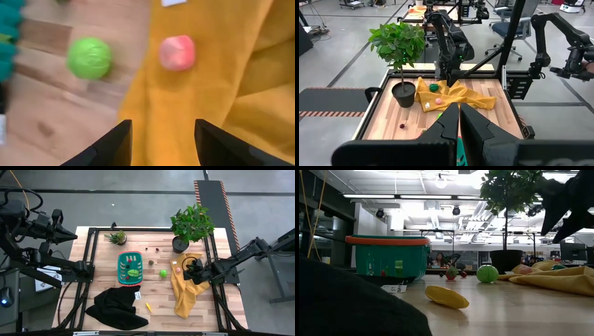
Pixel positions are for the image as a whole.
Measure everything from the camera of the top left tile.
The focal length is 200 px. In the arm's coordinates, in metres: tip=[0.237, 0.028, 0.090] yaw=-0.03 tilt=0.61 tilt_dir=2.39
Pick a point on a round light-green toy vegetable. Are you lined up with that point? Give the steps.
Round light-green toy vegetable: at (90, 58)
Spot straight below the gripper: (202, 115)
Gap right in the picture ≈ -0.113 m
Gap up in the picture ≈ 0.058 m
Picture right, in the arm's axes = (cos(yaw), sin(yaw)) = (cos(-0.03), sin(-0.03)) = (1.000, -0.030)
Picture up, in the arm's axes = (-sin(yaw), cos(yaw)) = (0.030, 1.000)
Move = gap right × picture right + gap up × picture up = -0.113 × (1.000, -0.030) + 0.058 × (0.030, 1.000) = (-0.111, 0.061) m
Target = tip + move = (0.237, 0.028) + (-0.111, 0.061) = (0.126, 0.089) m
Length of the move = √((-0.111)² + 0.061²) = 0.127 m
Lined up (within 0.02 m)? 0.127 ≥ 0.02, so no
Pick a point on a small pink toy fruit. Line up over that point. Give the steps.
Small pink toy fruit: at (177, 52)
Spot straight below the gripper: (202, 115)
Gap right in the picture ≈ -0.016 m
Gap up in the picture ≈ 0.054 m
Picture right, in the arm's axes = (cos(yaw), sin(yaw)) = (cos(-0.03), sin(-0.03)) = (1.000, -0.030)
Picture up, in the arm's axes = (-sin(yaw), cos(yaw)) = (0.030, 1.000)
Move = gap right × picture right + gap up × picture up = -0.016 × (1.000, -0.030) + 0.054 × (0.030, 1.000) = (-0.014, 0.054) m
Target = tip + move = (0.237, 0.028) + (-0.014, 0.054) = (0.223, 0.082) m
Length of the move = √((-0.014)² + 0.054²) = 0.056 m
Lined up before moving (within 0.02 m)? 0.056 ≥ 0.02, so no
